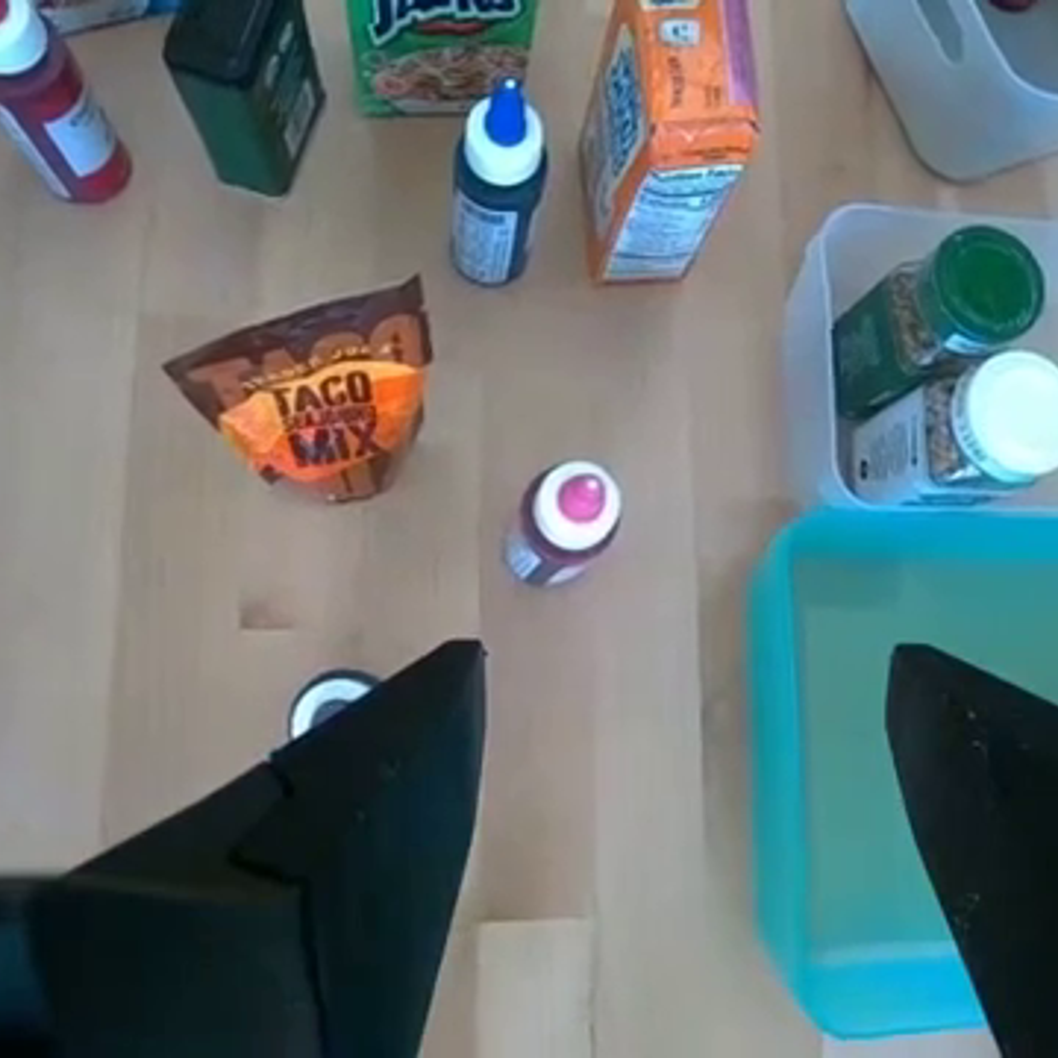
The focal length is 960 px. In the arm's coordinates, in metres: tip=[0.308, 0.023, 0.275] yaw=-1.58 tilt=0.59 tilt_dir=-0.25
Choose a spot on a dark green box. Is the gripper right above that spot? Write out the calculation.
Dark green box: at (242, 60)
Spot straight below the gripper: (523, 711)
Error right in the image ≈ -0.111 m
Error up in the image ≈ 0.223 m
Image right, in the arm's axes = (cos(yaw), sin(yaw)) = (cos(-1.58), sin(-1.58)) = (-0.009, -1.000)
Image up, in the arm's axes = (-sin(yaw), cos(yaw)) = (1.000, -0.009)
Move = error right × image right + error up × image up = -0.111 × (-0.009, -1.000) + 0.223 × (1.000, -0.009) = (0.224, 0.109) m
Target = tip + move = (0.308, 0.023) + (0.224, 0.109) = (0.532, 0.132) m
Length of the move = √(0.224² + 0.109²) = 0.249 m
Lined up (within 0.02 m)? 0.249 ≥ 0.02, so no
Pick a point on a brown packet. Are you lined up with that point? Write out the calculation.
Brown packet: at (307, 383)
Spot straight below the gripper: (523, 711)
Error right in the image ≈ -0.080 m
Error up in the image ≈ 0.104 m
Image right, in the arm's axes = (cos(yaw), sin(yaw)) = (cos(-1.58), sin(-1.58)) = (-0.009, -1.000)
Image up, in the arm's axes = (-sin(yaw), cos(yaw)) = (1.000, -0.009)
Move = error right × image right + error up × image up = -0.080 × (-0.009, -1.000) + 0.104 × (1.000, -0.009) = (0.105, 0.079) m
Target = tip + move = (0.308, 0.023) + (0.105, 0.079) = (0.413, 0.102) m
Length of the move = √(0.105² + 0.079²) = 0.131 m
Lined up (within 0.02 m)? 0.131 ≥ 0.02, so no
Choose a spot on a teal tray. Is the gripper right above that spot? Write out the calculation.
Teal tray: at (994, 586)
Spot straight below the gripper: (523, 711)
Error right in the image ≈ 0.213 m
Error up in the image ≈ 0.058 m
Image right, in the arm's axes = (cos(yaw), sin(yaw)) = (cos(-1.58), sin(-1.58)) = (-0.009, -1.000)
Image up, in the arm's axes = (-sin(yaw), cos(yaw)) = (1.000, -0.009)
Move = error right × image right + error up × image up = 0.213 × (-0.009, -1.000) + 0.058 × (1.000, -0.009) = (0.056, -0.214) m
Target = tip + move = (0.308, 0.023) + (0.056, -0.214) = (0.364, -0.191) m
Length of the move = √(0.056² + (-0.214)²) = 0.221 m
Lined up (within 0.02 m)? 0.221 ≥ 0.02, so no
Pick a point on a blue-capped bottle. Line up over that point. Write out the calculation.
Blue-capped bottle: at (504, 136)
Spot straight below the gripper: (523, 711)
Error right in the image ≈ -0.019 m
Error up in the image ≈ 0.192 m
Image right, in the arm's axes = (cos(yaw), sin(yaw)) = (cos(-1.58), sin(-1.58)) = (-0.009, -1.000)
Image up, in the arm's axes = (-sin(yaw), cos(yaw)) = (1.000, -0.009)
Move = error right × image right + error up × image up = -0.019 × (-0.009, -1.000) + 0.192 × (1.000, -0.009) = (0.192, 0.017) m
Target = tip + move = (0.308, 0.023) + (0.192, 0.017) = (0.500, 0.040) m
Length of the move = √(0.192² + 0.017²) = 0.193 m
Lined up to begin with (within 0.02 m)? 0.193 ≥ 0.02, so no
